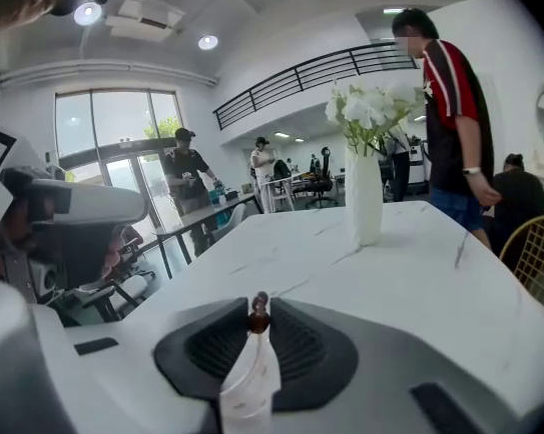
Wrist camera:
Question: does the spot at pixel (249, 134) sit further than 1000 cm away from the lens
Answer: No

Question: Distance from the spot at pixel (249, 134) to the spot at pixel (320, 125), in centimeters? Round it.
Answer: Approximately 270 cm

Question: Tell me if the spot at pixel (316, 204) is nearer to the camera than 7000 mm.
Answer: Yes

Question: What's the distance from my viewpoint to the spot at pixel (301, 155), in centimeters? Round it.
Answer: Approximately 776 cm

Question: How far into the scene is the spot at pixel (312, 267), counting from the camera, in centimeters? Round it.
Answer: Approximately 27 cm

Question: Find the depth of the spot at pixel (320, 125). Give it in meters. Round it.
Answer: Approximately 5.27 m

